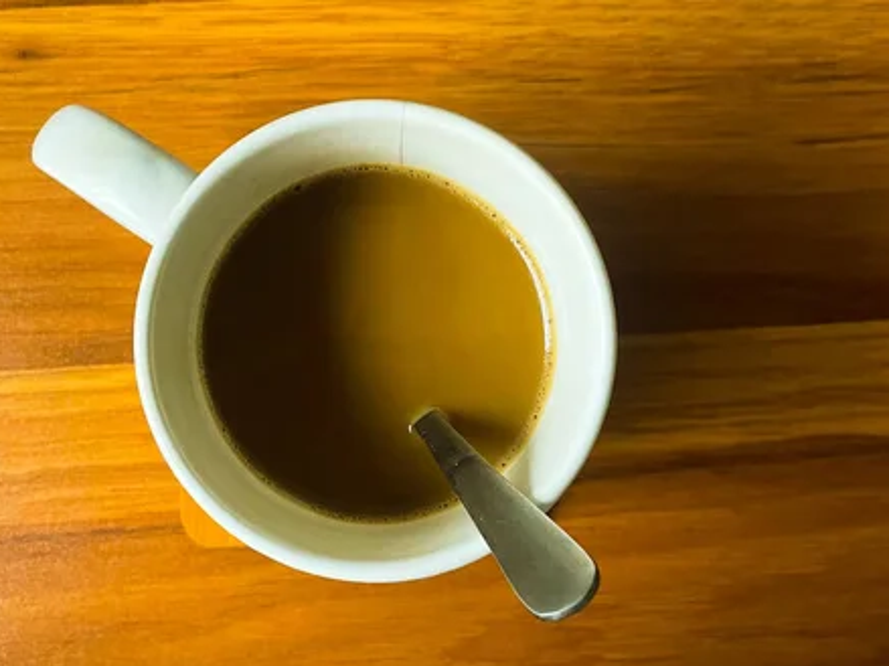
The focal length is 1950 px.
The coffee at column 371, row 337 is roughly 6.8 cm across.
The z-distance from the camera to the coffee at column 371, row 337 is 37.7 cm.
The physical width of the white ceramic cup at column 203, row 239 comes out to 8.4 cm.
